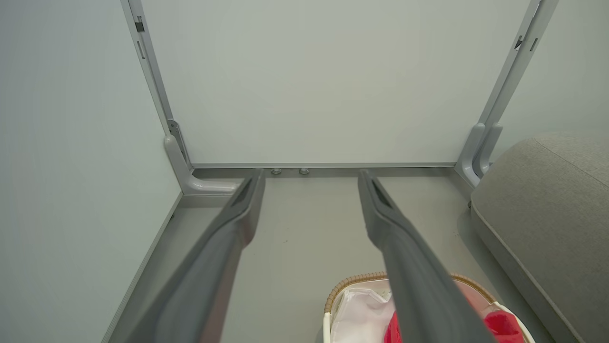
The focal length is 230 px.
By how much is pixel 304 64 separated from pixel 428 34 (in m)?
0.311

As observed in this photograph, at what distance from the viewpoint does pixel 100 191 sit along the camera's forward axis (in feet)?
1.130

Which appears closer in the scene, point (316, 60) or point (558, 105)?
point (316, 60)

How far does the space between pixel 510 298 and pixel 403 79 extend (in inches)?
22.61

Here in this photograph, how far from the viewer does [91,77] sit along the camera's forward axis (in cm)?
32.2

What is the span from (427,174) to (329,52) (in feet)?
1.858

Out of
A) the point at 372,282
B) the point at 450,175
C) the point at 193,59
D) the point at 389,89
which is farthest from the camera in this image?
the point at 450,175

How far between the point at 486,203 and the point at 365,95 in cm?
39.7

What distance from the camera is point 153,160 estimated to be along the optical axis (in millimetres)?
488

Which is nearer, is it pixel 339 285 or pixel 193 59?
pixel 339 285

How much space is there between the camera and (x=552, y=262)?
387 mm

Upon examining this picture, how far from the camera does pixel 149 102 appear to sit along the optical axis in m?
0.466

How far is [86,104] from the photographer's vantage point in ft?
1.040

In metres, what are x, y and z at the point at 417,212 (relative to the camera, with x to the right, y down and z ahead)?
(0.334, 0.144, 0.691)

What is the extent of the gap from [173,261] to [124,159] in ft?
0.908

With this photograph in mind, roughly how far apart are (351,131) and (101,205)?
0.595m

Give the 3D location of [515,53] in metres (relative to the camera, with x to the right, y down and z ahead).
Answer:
(0.563, -0.297, 0.597)

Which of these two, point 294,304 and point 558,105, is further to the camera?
point 558,105

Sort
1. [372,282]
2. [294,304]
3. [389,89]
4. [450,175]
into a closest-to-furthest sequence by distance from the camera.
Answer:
[372,282] → [294,304] → [389,89] → [450,175]

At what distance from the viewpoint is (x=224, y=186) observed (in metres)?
0.633

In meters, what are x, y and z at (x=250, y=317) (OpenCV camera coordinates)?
(-0.109, 0.305, 0.458)

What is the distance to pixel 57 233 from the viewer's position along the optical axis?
274 millimetres

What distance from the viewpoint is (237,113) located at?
63.3 cm
